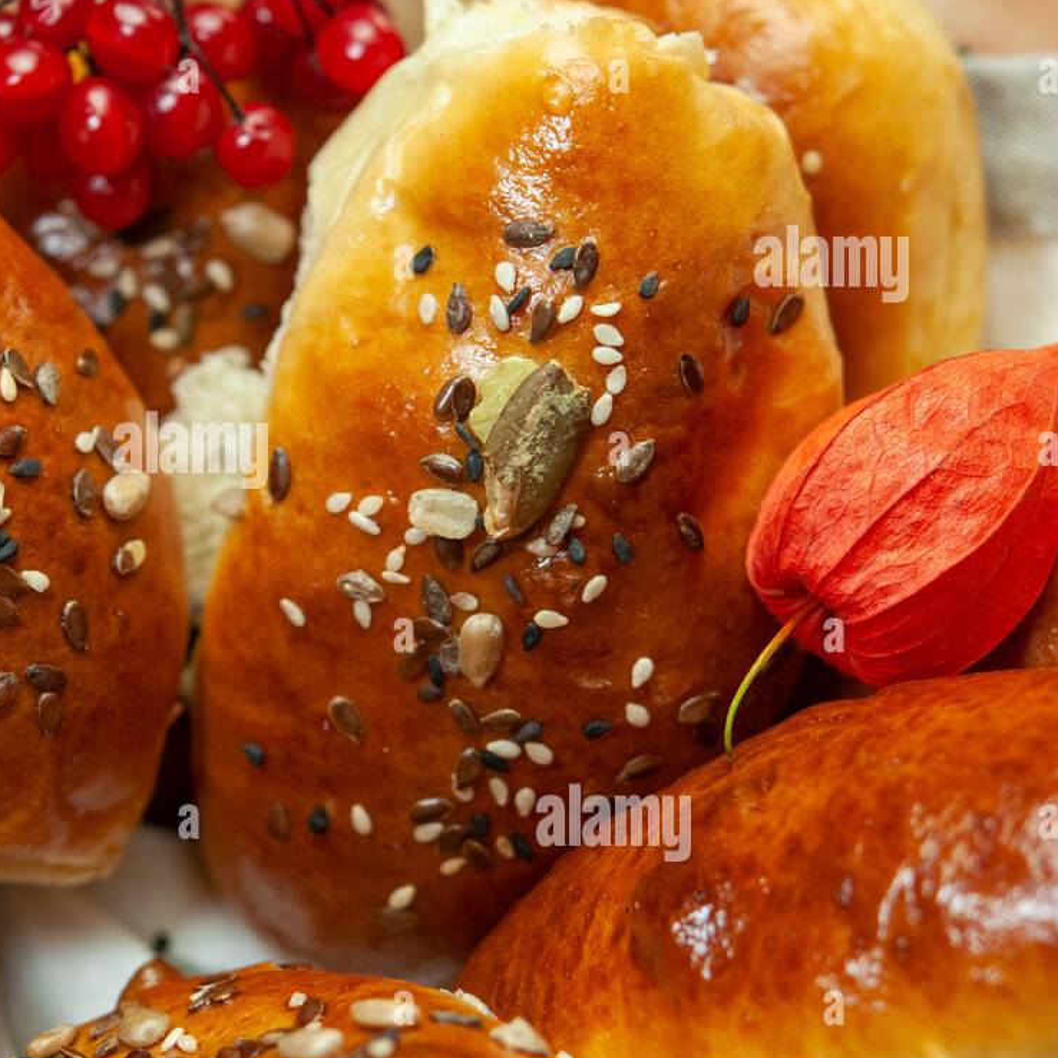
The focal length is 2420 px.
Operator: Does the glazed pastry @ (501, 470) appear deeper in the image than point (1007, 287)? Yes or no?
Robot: No
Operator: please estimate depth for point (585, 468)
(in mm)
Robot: 241 mm
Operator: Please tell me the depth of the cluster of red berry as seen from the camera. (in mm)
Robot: 261 mm
